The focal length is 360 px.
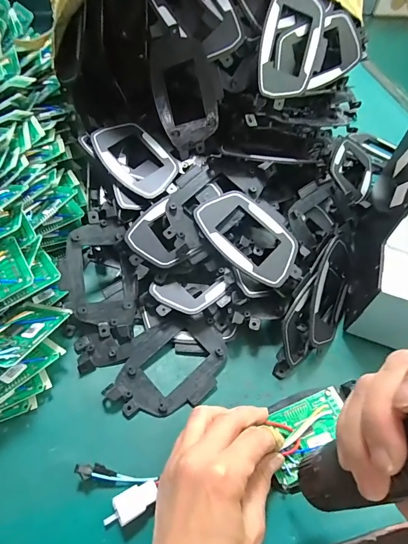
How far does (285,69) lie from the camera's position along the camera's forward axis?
0.355m

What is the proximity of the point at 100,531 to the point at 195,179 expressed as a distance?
0.298 m

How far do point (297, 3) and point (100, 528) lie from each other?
0.467 metres

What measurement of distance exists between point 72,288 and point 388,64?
1.143m

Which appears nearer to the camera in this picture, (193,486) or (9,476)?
(193,486)

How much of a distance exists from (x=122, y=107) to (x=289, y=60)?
0.182 metres

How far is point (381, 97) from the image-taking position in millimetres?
641

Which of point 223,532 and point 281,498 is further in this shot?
point 281,498

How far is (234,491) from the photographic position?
21.4cm

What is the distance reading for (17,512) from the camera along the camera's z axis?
250 mm

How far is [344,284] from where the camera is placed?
1.161 feet

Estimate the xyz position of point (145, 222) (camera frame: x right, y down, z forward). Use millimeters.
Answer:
(-55, -47, 340)

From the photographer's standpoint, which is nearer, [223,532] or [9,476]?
[223,532]

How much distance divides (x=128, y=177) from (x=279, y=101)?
167 mm

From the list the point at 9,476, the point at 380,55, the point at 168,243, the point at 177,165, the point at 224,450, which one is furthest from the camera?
the point at 380,55

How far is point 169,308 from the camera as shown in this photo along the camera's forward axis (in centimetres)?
32.5

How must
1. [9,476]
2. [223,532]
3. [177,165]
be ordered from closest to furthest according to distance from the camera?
[223,532] → [9,476] → [177,165]

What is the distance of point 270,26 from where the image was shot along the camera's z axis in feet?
1.086

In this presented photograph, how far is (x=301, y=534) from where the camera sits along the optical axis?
0.841ft

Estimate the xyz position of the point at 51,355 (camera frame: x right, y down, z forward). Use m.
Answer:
(-0.127, 0.070, 0.298)

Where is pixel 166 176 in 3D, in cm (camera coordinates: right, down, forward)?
(-3.8, -9.7, 36.0)

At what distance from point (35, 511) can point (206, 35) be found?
435 mm

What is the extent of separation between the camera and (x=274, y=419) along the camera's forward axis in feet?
0.962
